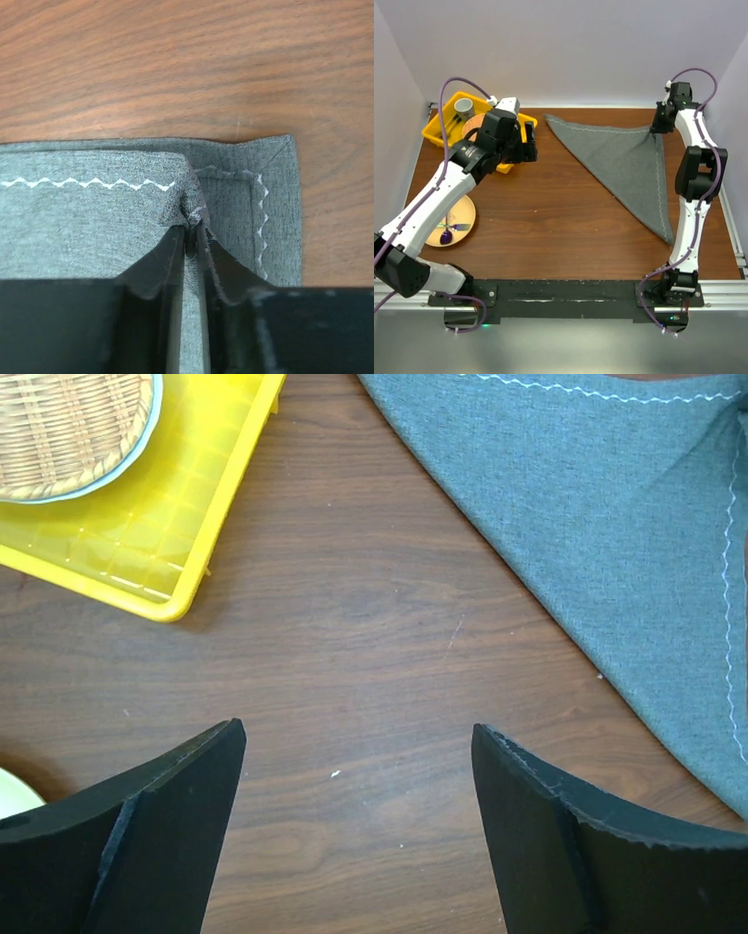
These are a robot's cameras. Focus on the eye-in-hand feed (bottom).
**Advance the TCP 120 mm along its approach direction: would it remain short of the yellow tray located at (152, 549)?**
yes

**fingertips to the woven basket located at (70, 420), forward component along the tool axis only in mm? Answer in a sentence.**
The axial distance from the jaws to the woven basket located at (70, 420) is 260 mm.

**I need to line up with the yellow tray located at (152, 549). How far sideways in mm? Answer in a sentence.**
The lateral shift required before the jaws line up with the yellow tray located at (152, 549) is 173 mm left.

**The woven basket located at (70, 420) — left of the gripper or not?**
yes

